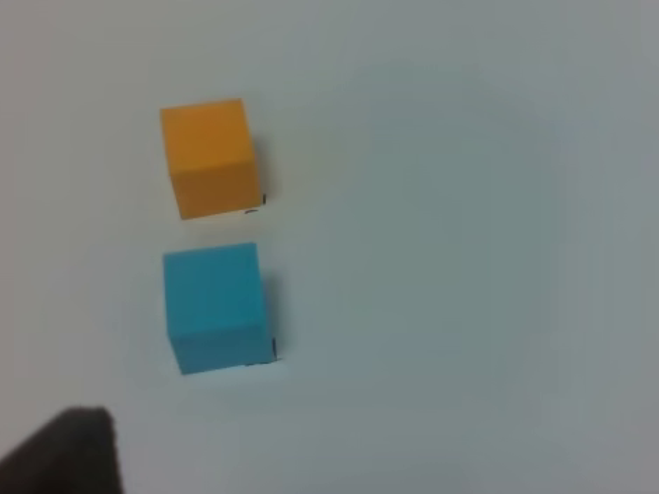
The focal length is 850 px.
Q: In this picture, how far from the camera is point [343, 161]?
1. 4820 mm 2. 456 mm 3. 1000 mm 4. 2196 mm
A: 2
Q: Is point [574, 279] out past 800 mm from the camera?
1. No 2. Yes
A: 1
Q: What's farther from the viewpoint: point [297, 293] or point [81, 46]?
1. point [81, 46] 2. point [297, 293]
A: 1
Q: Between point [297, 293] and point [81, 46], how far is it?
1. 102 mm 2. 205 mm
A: 2
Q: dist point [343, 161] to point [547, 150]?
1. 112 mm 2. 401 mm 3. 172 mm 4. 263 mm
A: 1
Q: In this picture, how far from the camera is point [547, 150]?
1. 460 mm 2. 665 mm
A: 1
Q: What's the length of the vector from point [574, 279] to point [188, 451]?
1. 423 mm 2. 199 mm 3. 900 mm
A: 2
